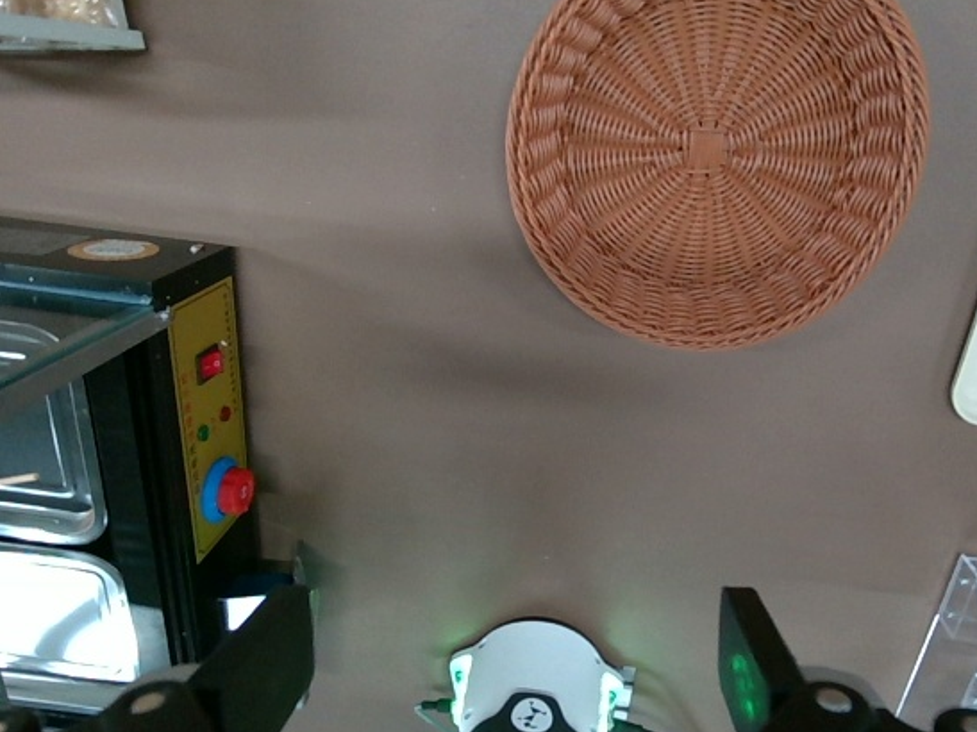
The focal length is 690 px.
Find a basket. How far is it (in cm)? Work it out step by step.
Position in the image: (720, 108)
Opposite edges: (508, 143), (924, 143)
Apparent size = 924 − 508 = 416 px
True size ≈ 28.8 cm
Distance from the camera = focal length × true size ÷ apparent size = 690 × 28.8 ÷ 416 = 47.8 cm
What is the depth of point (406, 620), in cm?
74.1
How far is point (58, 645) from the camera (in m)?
0.614
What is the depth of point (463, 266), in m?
0.583
